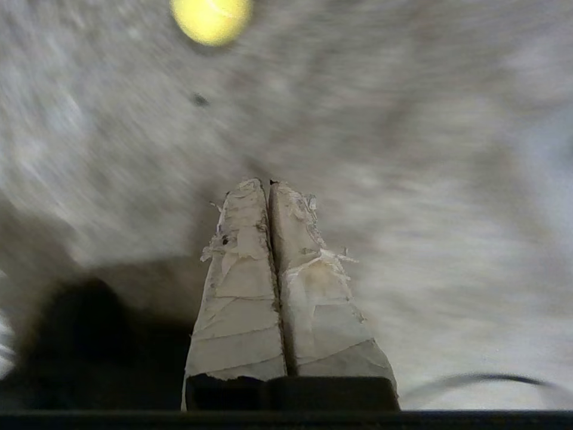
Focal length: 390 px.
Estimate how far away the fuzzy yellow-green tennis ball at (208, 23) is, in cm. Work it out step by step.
Real span ≈ 6.1 cm
Edge pixels: (177, 23), (247, 23)
Apparent span = 247 - 177 = 70 px
Depth = focal length * real span / apparent span = 390 * 6.1 / 70 = 34.0 cm
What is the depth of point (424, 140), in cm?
40.3
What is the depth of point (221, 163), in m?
0.442
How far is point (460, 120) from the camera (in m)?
0.389
